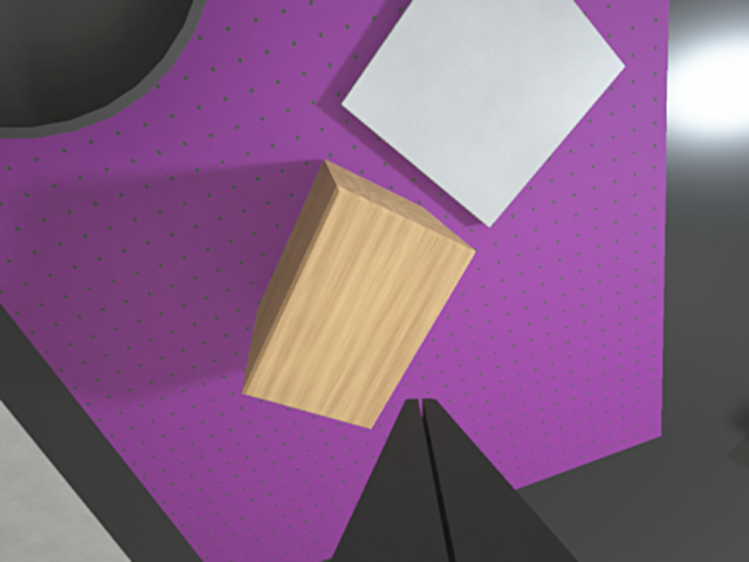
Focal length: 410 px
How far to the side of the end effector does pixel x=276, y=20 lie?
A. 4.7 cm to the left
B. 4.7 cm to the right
A
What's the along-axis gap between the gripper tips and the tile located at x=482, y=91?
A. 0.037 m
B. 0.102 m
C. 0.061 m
B
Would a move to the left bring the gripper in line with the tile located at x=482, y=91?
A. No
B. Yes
A
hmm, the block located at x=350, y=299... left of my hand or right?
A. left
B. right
A
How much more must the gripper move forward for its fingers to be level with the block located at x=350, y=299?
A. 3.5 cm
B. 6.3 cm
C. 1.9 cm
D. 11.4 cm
A
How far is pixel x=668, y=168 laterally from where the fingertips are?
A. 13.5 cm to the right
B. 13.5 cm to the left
A
